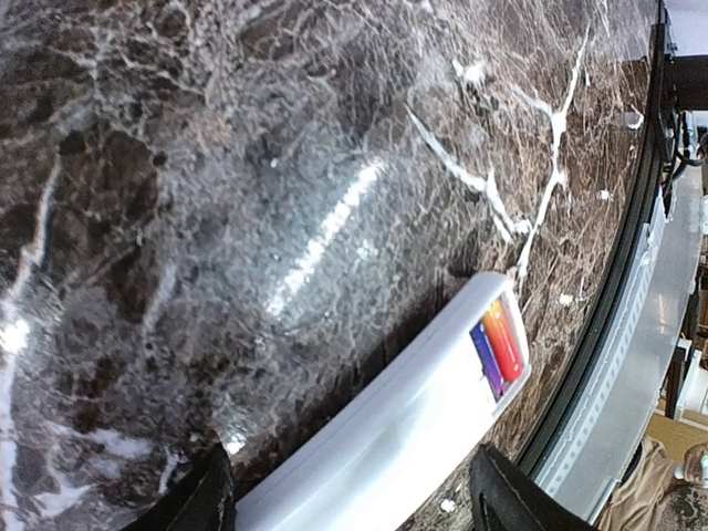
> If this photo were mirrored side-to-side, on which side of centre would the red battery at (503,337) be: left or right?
left
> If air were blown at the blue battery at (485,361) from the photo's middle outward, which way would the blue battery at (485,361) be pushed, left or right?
right
